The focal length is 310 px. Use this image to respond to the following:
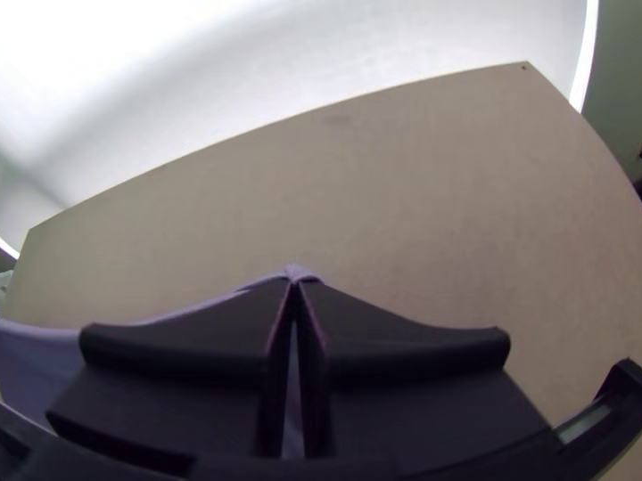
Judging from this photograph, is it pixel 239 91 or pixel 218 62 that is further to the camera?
pixel 239 91

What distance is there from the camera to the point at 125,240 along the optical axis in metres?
0.392

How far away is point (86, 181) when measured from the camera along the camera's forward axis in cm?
55.0

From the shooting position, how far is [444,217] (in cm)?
26.3

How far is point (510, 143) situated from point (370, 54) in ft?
0.870

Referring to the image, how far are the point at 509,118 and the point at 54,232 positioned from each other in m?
0.868

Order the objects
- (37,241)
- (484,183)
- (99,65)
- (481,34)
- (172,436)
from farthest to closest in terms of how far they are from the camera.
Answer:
(37,241)
(481,34)
(99,65)
(484,183)
(172,436)

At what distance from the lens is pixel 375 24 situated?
1.206ft

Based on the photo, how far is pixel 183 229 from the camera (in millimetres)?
361

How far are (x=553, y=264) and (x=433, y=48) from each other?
38.6 centimetres

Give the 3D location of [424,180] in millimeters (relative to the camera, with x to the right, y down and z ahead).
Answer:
(104, -57, 288)

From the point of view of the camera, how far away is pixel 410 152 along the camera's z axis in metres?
0.310

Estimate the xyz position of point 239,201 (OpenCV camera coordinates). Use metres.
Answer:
(-0.096, -0.045, 0.353)

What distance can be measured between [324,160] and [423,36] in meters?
0.283

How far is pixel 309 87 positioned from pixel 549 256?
417mm

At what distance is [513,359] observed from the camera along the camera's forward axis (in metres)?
0.186

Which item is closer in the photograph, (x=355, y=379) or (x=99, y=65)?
(x=355, y=379)

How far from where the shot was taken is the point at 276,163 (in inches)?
14.43

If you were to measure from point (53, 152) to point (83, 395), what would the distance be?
0.728 meters

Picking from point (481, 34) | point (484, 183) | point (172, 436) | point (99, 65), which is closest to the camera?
point (172, 436)

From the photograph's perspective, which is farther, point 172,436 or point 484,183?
point 484,183

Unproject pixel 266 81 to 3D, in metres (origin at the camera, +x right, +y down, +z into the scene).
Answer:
(-0.085, -0.251, 0.433)

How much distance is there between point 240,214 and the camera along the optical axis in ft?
1.124
